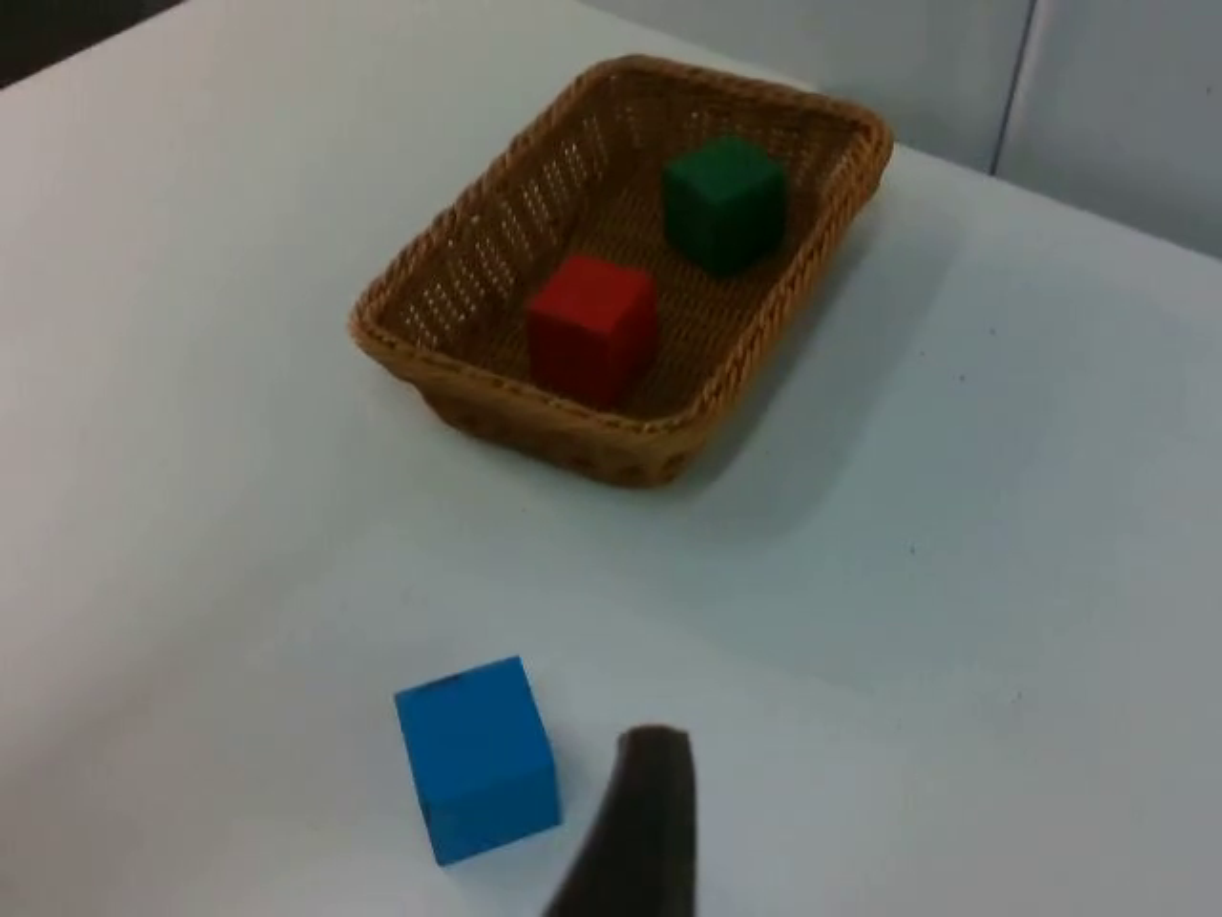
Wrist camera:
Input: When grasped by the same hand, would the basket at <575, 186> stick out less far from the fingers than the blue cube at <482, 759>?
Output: no
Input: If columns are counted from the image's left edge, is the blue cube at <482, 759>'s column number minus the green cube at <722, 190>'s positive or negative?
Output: negative
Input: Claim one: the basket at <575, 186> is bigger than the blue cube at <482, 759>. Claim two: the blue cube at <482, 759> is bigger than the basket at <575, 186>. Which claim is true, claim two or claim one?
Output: claim one
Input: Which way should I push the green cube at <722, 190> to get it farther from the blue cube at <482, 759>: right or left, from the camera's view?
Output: right
